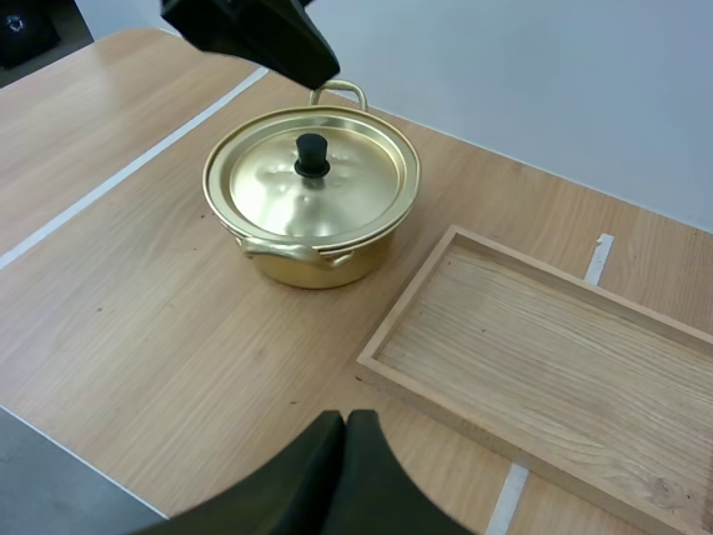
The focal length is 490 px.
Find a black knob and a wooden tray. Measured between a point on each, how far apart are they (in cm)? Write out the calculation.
Black knob: at (312, 164), depth ≈ 36.8 cm
Wooden tray: at (622, 404), depth ≈ 35.0 cm
Difference in the image plane ≈ 29.0 cm
Depth difference = 36.8 - 35.0 = 1.8 cm
Distance = √(difference in the image plane² + depth difference²) = √(29.0² + 1.8²) = 29.1 cm
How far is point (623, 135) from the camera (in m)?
0.448
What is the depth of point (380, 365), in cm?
34.1
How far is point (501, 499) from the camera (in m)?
0.314
